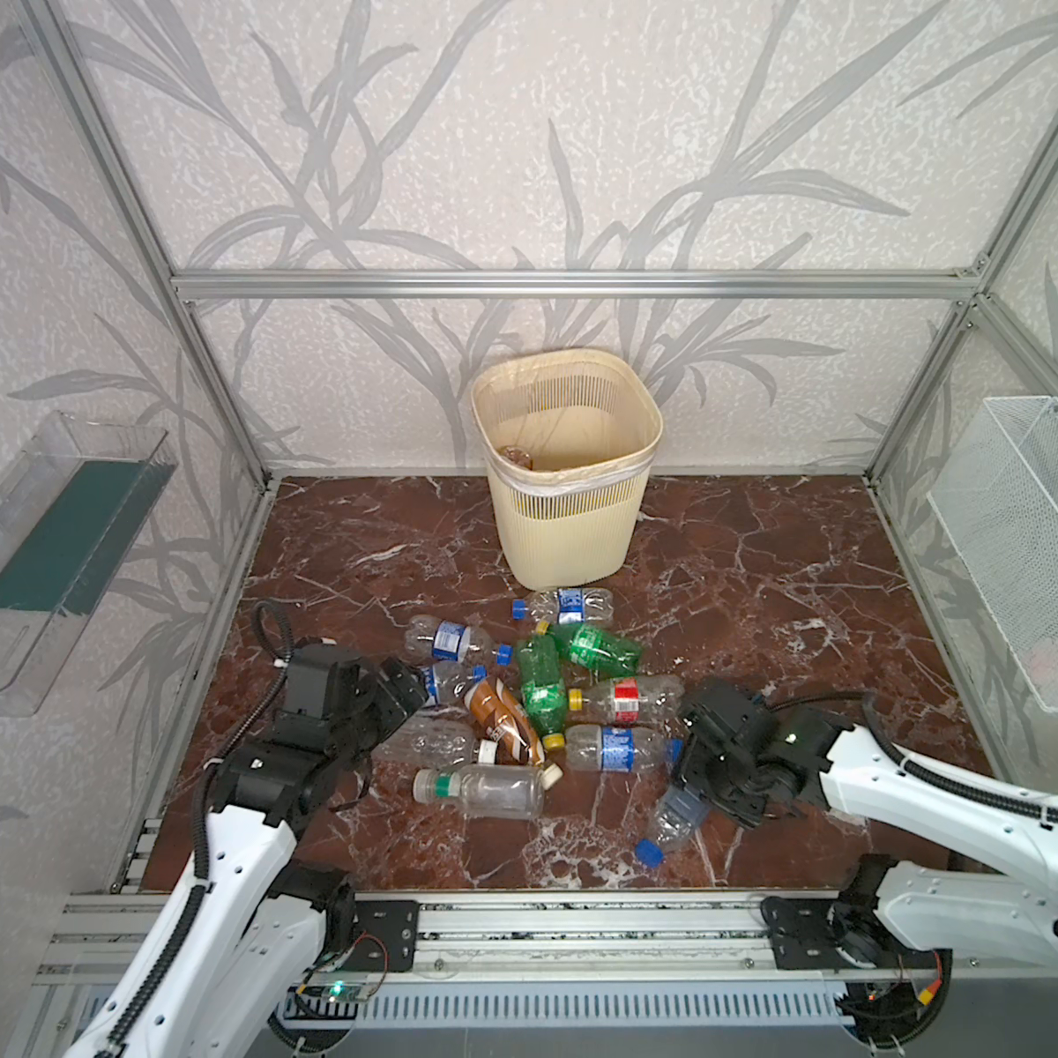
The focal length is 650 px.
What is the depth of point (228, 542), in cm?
118.3
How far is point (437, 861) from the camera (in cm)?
80.8
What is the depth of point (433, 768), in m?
0.851
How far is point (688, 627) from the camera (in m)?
1.029
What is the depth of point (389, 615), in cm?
104.0
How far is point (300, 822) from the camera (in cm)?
54.2
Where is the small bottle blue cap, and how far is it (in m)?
(558, 606), 1.009 m
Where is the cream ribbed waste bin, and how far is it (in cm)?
(570, 439), 110.5 cm
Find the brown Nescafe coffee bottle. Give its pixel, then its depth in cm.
(495, 699), 88.3 cm
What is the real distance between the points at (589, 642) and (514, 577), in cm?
20.2
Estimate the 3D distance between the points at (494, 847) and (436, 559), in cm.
47.4
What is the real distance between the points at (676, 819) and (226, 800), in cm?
51.5
